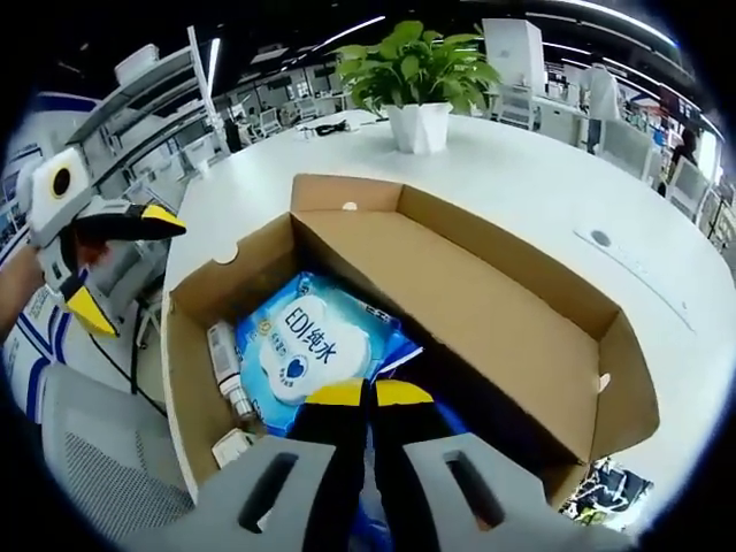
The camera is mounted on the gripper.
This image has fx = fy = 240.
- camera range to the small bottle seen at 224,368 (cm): 17.8
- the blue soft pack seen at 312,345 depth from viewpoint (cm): 15.2
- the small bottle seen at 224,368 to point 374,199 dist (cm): 25.0
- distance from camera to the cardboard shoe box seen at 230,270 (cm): 21.2
